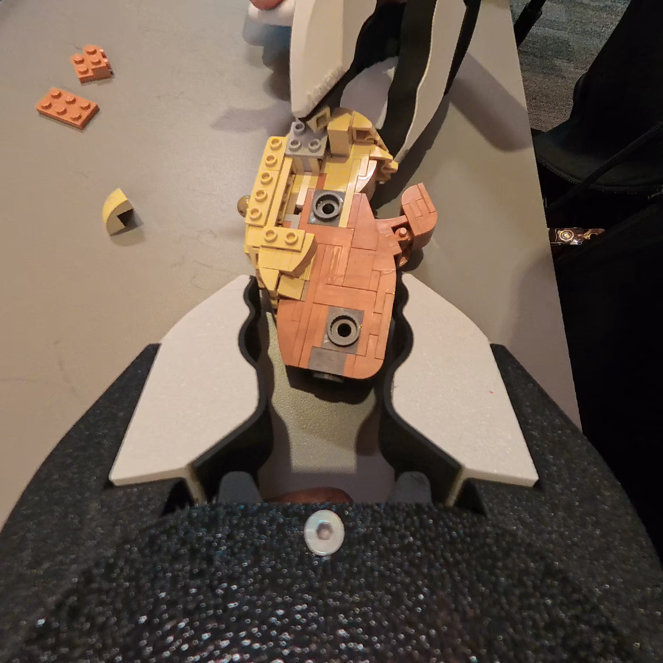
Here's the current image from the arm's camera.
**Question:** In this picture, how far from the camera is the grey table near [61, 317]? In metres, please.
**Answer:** 0.142

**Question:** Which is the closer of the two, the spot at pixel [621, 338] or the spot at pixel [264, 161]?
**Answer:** spot at pixel [264, 161]

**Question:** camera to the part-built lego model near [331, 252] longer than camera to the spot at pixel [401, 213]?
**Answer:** No

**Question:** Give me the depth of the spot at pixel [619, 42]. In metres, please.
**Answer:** 0.203

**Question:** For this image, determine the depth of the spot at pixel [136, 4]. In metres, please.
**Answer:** 0.188

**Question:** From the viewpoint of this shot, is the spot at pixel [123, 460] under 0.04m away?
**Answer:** No

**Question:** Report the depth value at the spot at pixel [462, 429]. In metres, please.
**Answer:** 0.071

